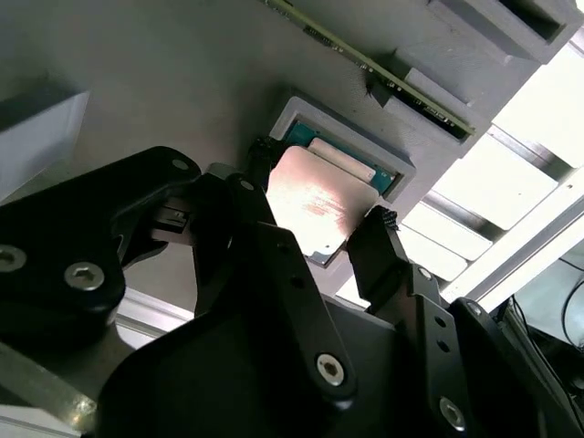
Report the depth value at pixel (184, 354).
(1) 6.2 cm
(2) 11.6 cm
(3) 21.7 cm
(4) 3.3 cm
(1) 6.2 cm
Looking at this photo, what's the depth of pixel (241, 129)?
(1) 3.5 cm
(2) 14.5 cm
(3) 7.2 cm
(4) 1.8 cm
(2) 14.5 cm
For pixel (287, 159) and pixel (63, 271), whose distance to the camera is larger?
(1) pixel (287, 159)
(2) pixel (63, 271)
(1) pixel (287, 159)
